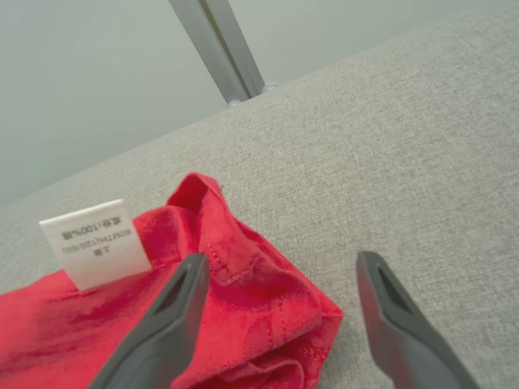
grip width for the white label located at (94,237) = 3 cm
